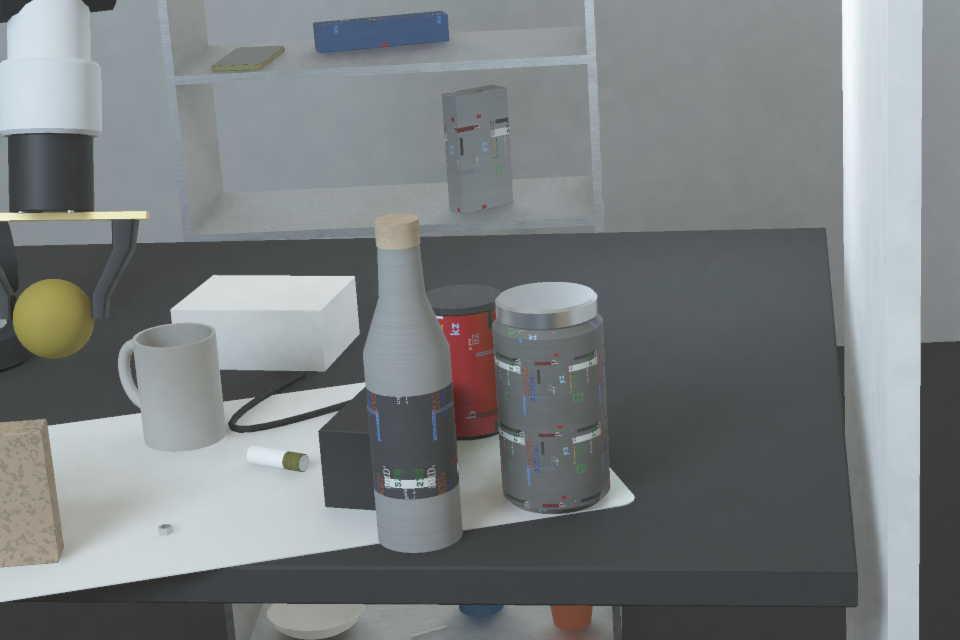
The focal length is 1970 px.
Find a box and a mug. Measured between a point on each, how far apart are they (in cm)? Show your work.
Box: at (275, 320), depth: about 174.9 cm
Mug: at (176, 385), depth: about 156.6 cm
Gap across the image: about 7.9 cm
Depth gap = 174.9 - 156.6 = 18.3 cm
Straight-line distance = sqrt(gap across the image^2 + depth gap^2) = sqrt(7.9^2 + 18.3^2) = 19.9 cm
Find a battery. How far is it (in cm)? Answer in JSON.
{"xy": [277, 458], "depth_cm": 152.5}
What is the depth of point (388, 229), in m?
1.311
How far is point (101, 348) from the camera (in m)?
1.861
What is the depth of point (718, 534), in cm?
136.5
